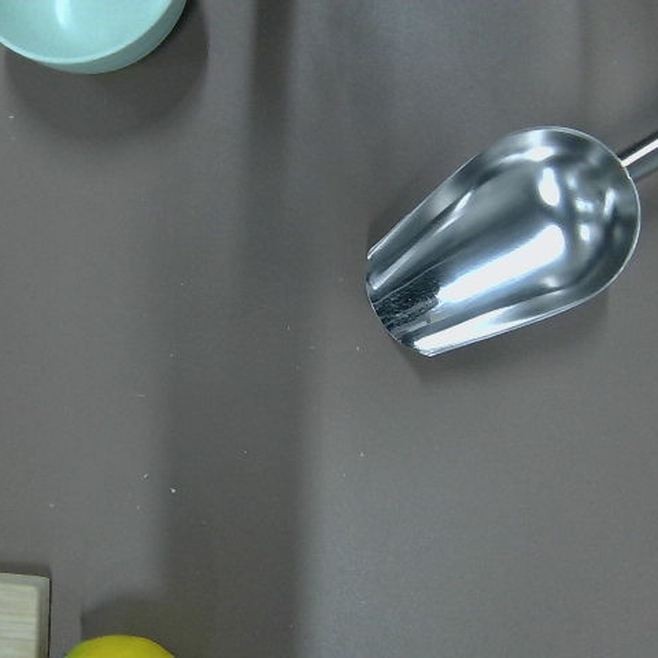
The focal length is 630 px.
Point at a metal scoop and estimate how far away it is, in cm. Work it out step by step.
Position in the image: (510, 247)
Opposite edges: (521, 131), (592, 298)
Size in pixels = sqrt((592 - 521)^2 + (298 - 131)^2) = 181 px
Real size ≈ 9.7 cm
Distance from the camera = focal length * real size / size in pixels = 630 * 9.7 / 181 = 33.8 cm
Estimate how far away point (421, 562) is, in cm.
37.4
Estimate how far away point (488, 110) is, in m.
0.378
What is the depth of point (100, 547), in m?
0.396
